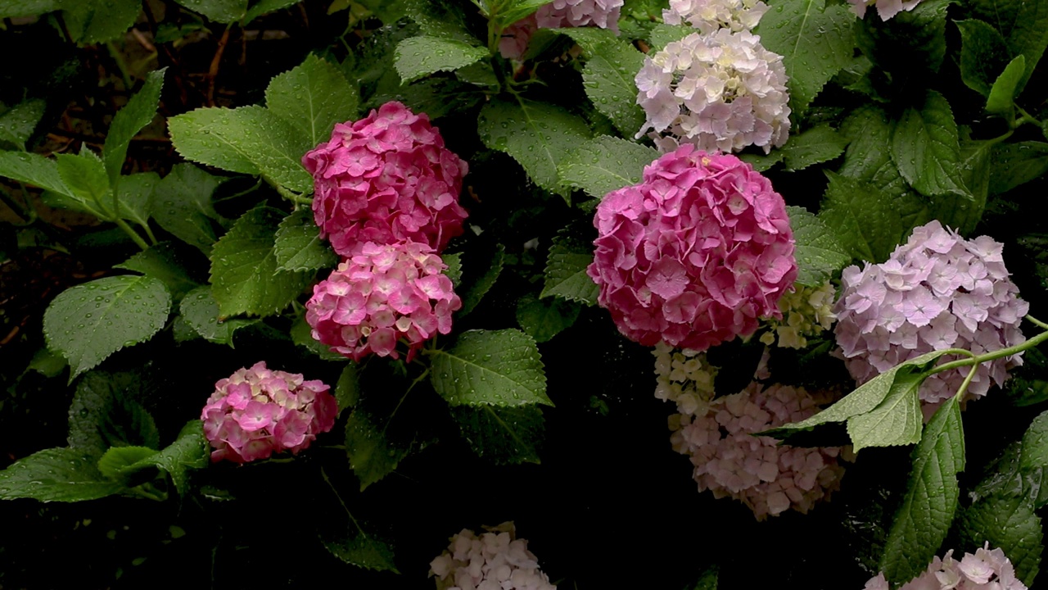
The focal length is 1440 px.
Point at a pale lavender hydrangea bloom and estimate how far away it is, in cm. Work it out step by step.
Pixel: (931, 310)
Edges: (838, 322), (1025, 301)
Span in pixels = sqrt((1025 - 838)**2 + (322 - 301)**2) = 188 px
Actual span ~ 15.7 cm
Depth = focal length * actual span / span in pixels = 1440 * 15.7 / 188 = 120.3 cm
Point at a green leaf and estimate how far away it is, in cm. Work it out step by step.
Pixel: (927, 497)
Edges: (899, 582), (956, 399)
Span in pixels = sqrt((956 - 899)**2 + (582 - 399)**2) = 192 px
Actual span ~ 15.1 cm
Depth = focal length * actual span / span in pixels = 1440 * 15.1 / 192 = 113.2 cm
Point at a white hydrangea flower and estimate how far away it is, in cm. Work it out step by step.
Pixel: (715, 93)
Edges: (639, 89), (788, 97)
Span in pixels = sqrt((788 - 639)**2 + (97 - 89)**2) = 149 px
Actual span ~ 12.8 cm
Depth = focal length * actual span / span in pixels = 1440 * 12.8 / 149 = 123.7 cm
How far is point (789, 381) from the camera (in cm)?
131.3
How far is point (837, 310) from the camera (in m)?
1.24
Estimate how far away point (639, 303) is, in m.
1.14
